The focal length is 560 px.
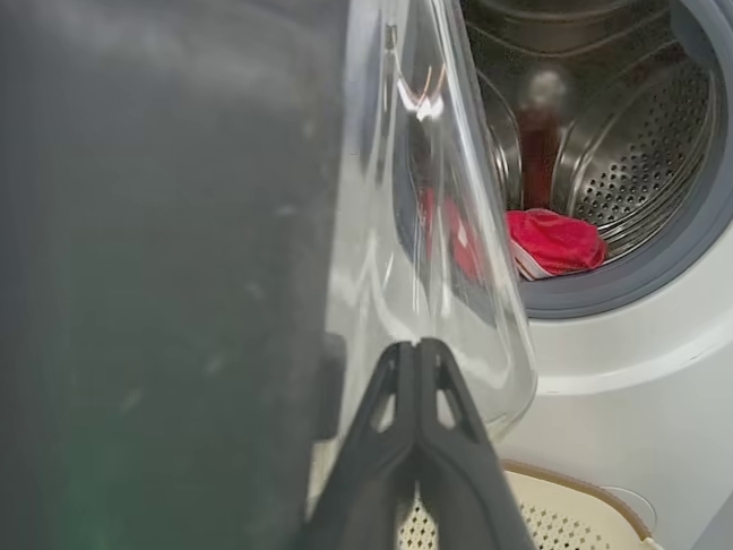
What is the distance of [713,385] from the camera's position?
479mm

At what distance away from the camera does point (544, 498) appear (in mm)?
569

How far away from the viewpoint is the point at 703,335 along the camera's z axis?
474mm

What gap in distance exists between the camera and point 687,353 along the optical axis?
0.479 m

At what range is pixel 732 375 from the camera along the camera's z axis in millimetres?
468

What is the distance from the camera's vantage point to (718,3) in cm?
36.3

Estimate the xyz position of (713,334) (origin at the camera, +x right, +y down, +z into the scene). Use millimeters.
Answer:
(311, 55, 468)

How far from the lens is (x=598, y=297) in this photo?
490 millimetres

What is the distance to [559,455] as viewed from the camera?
56.4 cm

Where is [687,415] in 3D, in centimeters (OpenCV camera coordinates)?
(30.5, 13.6, 50.1)

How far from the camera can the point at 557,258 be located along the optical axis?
0.548m

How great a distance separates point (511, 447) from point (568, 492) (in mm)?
73

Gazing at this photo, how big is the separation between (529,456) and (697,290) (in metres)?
0.243

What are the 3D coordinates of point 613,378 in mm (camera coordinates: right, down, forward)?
(237, 101, 513)
